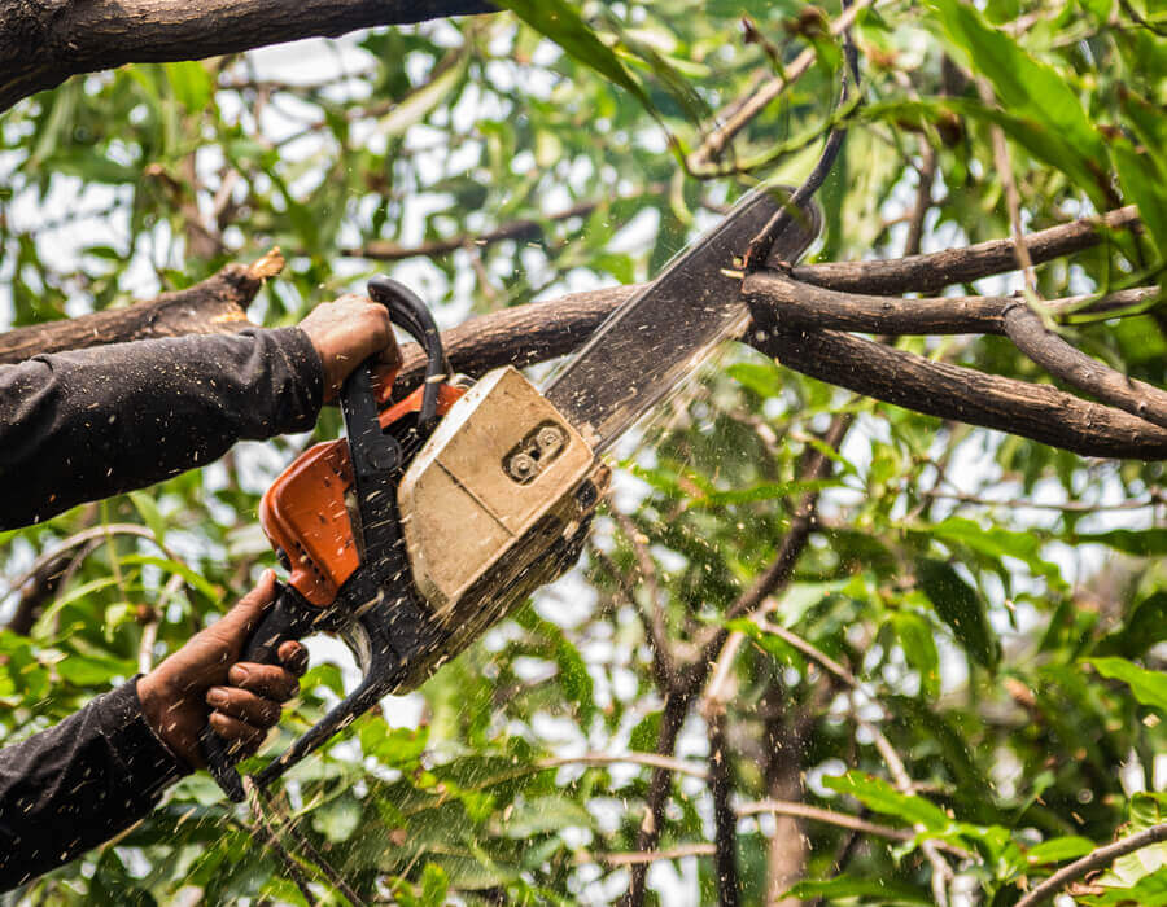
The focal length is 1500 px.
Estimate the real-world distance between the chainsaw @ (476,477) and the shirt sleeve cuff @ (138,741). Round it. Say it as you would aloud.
forty-three centimetres

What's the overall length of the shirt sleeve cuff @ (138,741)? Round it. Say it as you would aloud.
eleven centimetres

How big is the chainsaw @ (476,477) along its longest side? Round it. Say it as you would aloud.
seventy-three centimetres

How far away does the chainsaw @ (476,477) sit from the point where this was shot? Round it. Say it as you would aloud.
one hundred thirty-five centimetres

